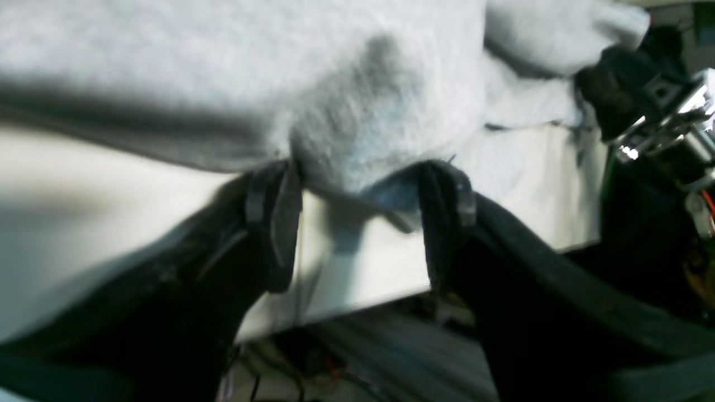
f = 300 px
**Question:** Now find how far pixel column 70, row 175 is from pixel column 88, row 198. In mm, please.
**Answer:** approximately 7 mm

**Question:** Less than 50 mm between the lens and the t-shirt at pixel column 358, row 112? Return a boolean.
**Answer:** false

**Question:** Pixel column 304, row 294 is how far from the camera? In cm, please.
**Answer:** approximately 12.5 cm

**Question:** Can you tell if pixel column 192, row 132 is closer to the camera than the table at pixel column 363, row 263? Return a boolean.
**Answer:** true

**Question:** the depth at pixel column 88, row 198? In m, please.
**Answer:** approximately 0.080 m

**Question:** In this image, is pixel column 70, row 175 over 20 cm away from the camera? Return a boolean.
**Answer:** false

